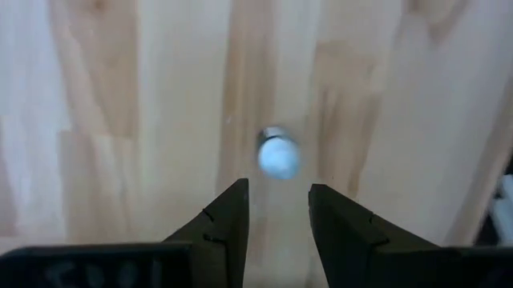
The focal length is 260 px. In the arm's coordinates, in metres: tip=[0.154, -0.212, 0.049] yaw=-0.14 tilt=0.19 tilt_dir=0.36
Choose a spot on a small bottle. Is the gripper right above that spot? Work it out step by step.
Small bottle: at (278, 149)
Spot straight below the gripper: (269, 169)
Offset right in the image ≈ 0.006 m
Offset up in the image ≈ 0.011 m
Image right, in the arm's axes = (cos(yaw), sin(yaw)) = (cos(-0.14), sin(-0.14)) = (0.990, -0.140)
Image up, in the arm's axes = (-sin(yaw), cos(yaw)) = (0.140, 0.990)
Move = offset right * image right + offset up * image up = 0.006 * (0.990, -0.140) + 0.011 * (0.140, 0.990) = (0.007, 0.010) m
Goal = tip + move = (0.154, -0.212) + (0.007, 0.010) = (0.161, -0.202) m
Distance to move = sqrt(0.007^2 + 0.010^2) = 0.012 m
Lined up (within 0.02 m)? 0.012 < 0.02, so yes
